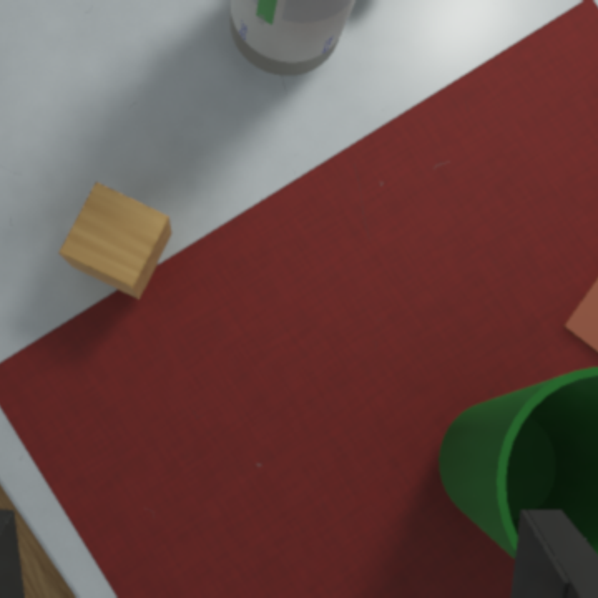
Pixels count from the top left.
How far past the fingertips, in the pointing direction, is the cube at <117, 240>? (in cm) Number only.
19.0
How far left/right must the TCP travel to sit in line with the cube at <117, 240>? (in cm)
6.2 left
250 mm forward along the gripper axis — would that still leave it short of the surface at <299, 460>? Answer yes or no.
No.
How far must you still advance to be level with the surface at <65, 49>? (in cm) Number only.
26.2
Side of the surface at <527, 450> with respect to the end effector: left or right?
right
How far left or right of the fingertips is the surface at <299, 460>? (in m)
0.017 right
